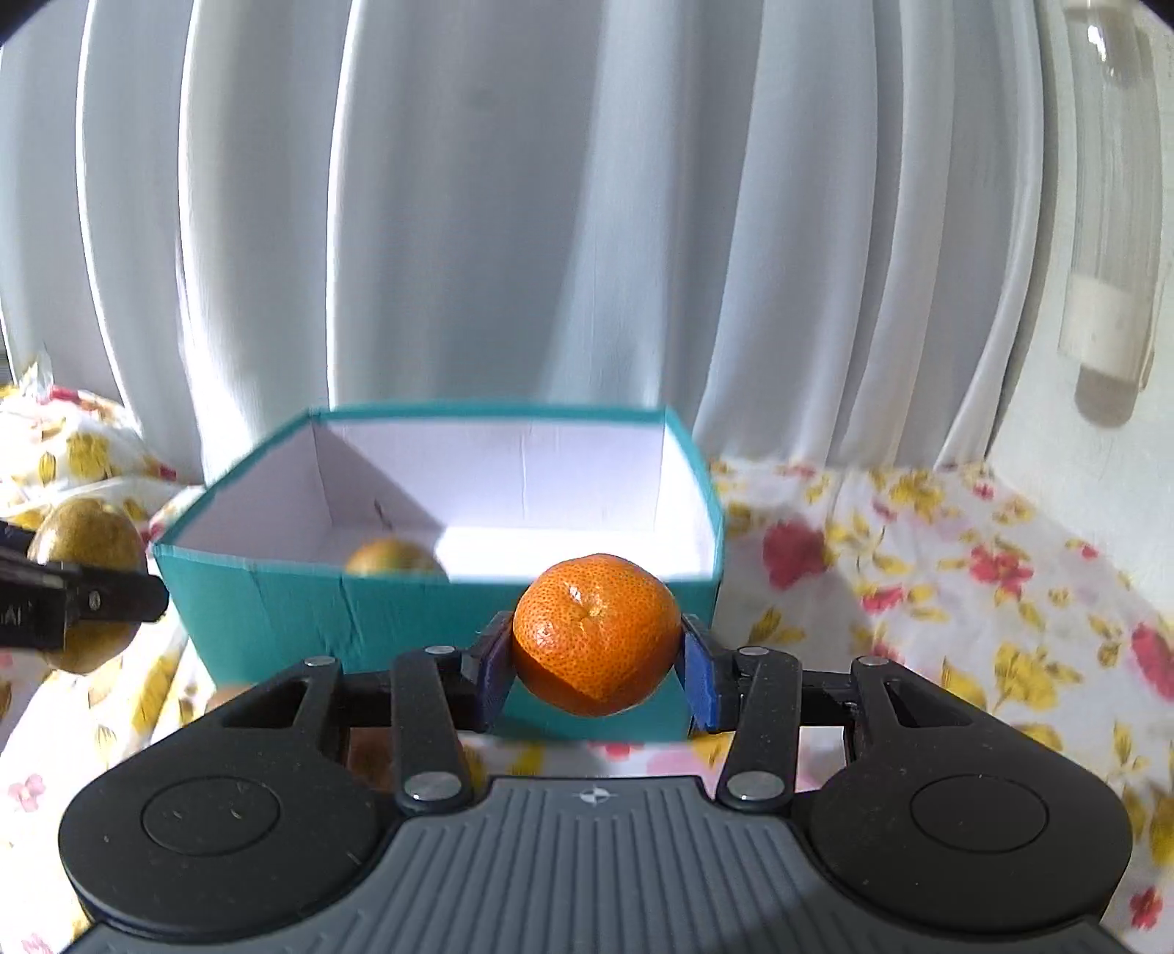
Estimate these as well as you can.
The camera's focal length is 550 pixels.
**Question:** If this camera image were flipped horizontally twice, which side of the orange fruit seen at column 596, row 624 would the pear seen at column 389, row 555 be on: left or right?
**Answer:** left

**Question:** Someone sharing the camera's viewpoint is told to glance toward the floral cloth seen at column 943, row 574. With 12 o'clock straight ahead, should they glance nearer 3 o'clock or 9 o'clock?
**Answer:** 3 o'clock

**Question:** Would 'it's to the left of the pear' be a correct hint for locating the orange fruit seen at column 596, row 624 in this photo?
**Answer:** no

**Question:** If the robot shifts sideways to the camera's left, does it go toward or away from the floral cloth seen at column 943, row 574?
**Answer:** away from

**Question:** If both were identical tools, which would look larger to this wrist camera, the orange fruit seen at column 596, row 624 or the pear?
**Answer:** the orange fruit

